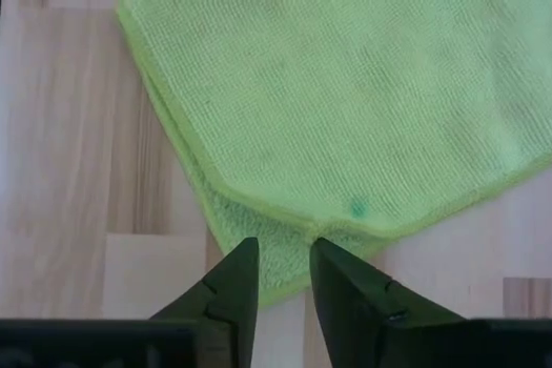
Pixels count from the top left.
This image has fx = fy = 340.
Q1. Does the lime towel located at (359, 114) appear on the left or right relative to the tool tip?
A1. right

Q2. Quick one: depth of the lime towel located at (359, 114) (meters)? Leave out the unit.
A2. 0.152

Q3. What vertical jog, in the gripper's frame, puts the fingertips in line with the lime towel located at (359, 114) (meters)? Leave out the unit. Use signs: + is up.
A3. +0.034

